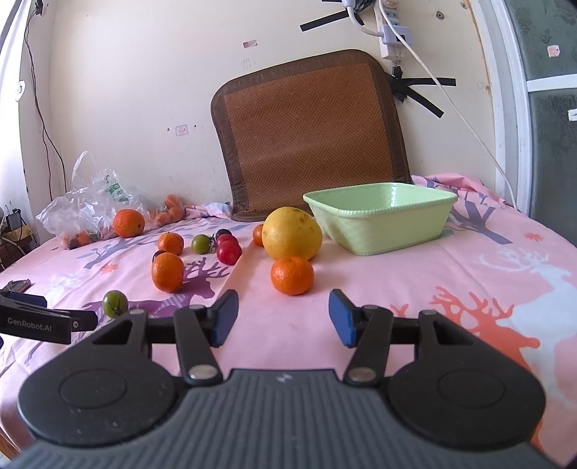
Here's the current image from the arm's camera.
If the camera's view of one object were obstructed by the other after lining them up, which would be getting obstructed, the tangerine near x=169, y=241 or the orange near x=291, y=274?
The tangerine.

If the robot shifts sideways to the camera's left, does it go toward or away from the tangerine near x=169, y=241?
Toward.

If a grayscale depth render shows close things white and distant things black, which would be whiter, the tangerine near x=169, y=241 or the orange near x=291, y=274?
The orange.

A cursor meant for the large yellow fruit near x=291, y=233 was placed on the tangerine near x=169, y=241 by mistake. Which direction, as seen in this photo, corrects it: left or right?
Right.

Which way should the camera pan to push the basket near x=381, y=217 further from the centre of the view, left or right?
Left.

